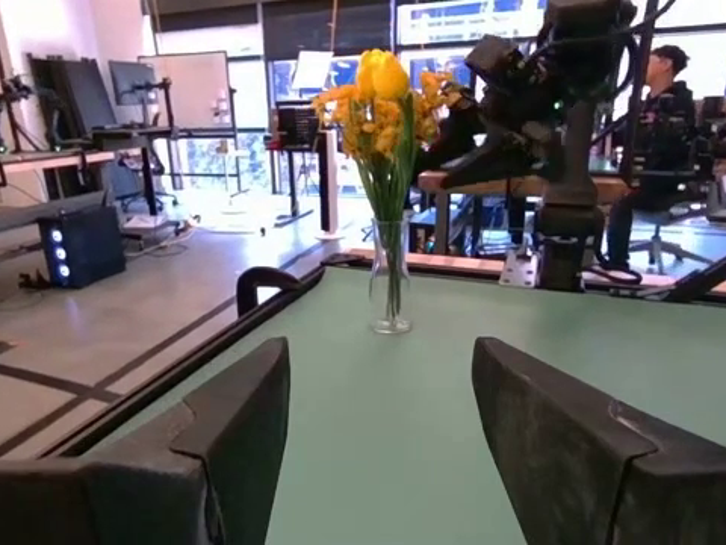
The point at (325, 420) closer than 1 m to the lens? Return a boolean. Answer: true
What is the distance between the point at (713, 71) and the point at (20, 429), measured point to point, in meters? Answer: 4.985 m
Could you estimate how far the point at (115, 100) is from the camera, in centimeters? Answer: 360.1 cm
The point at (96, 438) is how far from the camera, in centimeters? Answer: 40.8 cm
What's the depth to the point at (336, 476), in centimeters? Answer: 37.8 cm
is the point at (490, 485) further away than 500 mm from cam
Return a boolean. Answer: false
